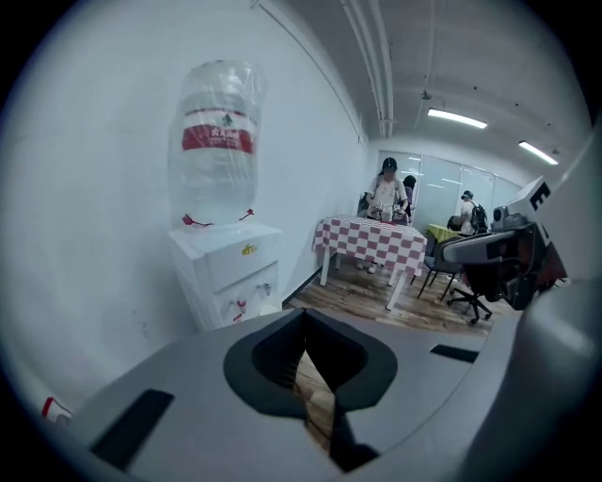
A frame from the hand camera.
Q1. Need the farther of the point at column 192, row 246 and the point at column 422, row 297 from the camera. Reply in plain English.
A1. Between the point at column 422, row 297 and the point at column 192, row 246, the one that lies farther from the camera is the point at column 422, row 297.

Q2. How far does the point at column 182, row 269 lie from the point of view of this shot in m? Reply in plain English.
A2. The point at column 182, row 269 lies at roughly 0.306 meters from the camera.

Q3. Is the gap between the camera and the point at column 324, row 168 smaller than 3 meters?
A3. Yes.

Q4. What's the as-the-crow-flies distance from the point at column 198, row 156 to the point at column 182, row 269 in m? Reply in plain English.
A4. Between the point at column 198, row 156 and the point at column 182, row 269, the distance is 0.280 meters.

Q5. What distance separates the point at column 306, row 287 from the point at column 308, row 281 in m? Reply in plain English.
A5. As the crow flies, the point at column 306, row 287 to the point at column 308, row 281 is 0.083 meters.

Q6. Depth of the point at column 308, row 281 from the viewer in m? Reply in plain English.
A6. Along the camera's viewing axis, the point at column 308, row 281 is 1.490 meters out.

Q7. What's the distance from my viewpoint to the point at column 306, row 287 in m? Reply in plain English.
A7. The z-distance from the camera to the point at column 306, row 287 is 1.425 meters.

Q8. Tell me the distance from the viewpoint to the point at column 198, row 156. Report lengths in m. Reply in plain English.
A8. In this image, the depth of the point at column 198, row 156 is roughly 0.238 meters.

